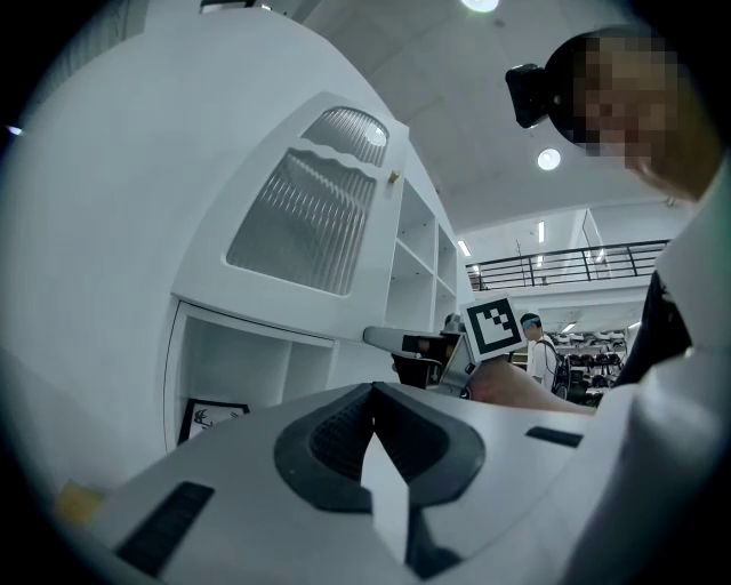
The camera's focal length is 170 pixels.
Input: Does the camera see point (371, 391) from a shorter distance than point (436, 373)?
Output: yep
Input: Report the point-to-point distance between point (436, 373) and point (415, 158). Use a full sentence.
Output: The straight-line distance between point (436, 373) and point (415, 158) is 6 feet.
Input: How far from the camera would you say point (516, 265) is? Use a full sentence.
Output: The distance from the camera to point (516, 265) is 12 feet.
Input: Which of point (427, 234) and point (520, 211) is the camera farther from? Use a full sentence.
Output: In this photo, of point (427, 234) and point (520, 211), the more distant one is point (520, 211).
